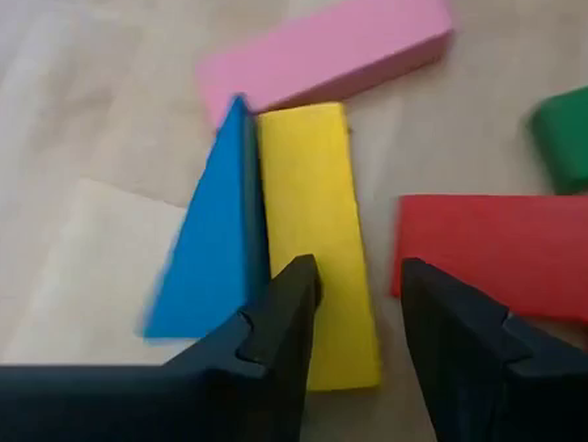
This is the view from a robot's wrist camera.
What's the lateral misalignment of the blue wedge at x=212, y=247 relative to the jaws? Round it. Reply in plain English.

Just about 3cm left.

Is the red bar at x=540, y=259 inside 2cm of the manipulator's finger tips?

No.

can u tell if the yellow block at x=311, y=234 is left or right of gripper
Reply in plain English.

Pretty sure it's left.

